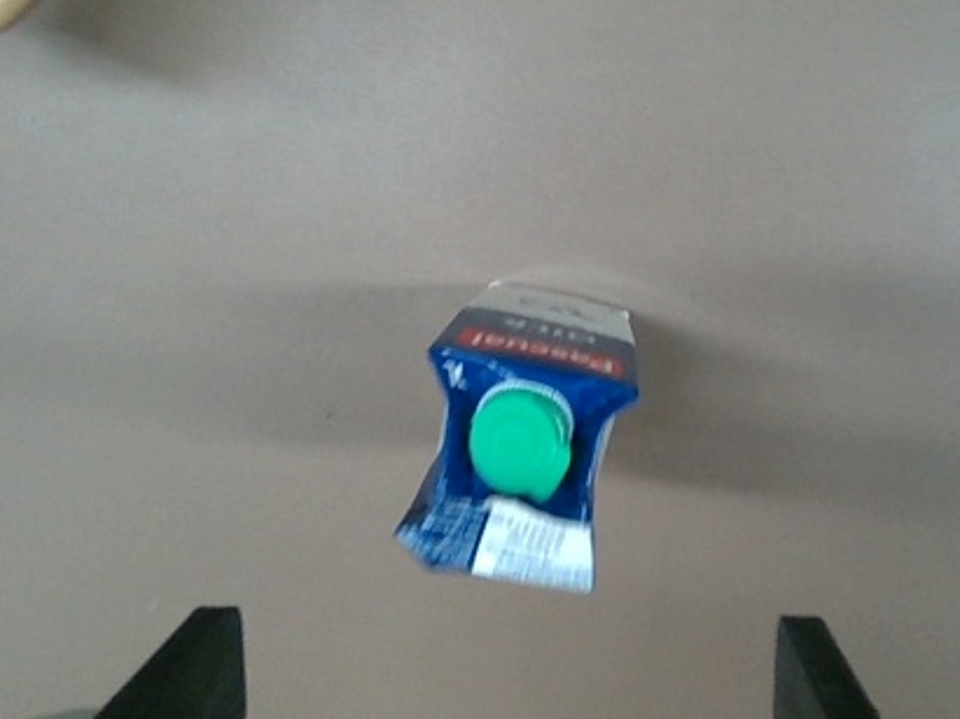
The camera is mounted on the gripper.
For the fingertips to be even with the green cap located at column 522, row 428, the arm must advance 4.9 inches.
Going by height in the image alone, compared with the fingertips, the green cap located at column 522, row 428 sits higher.
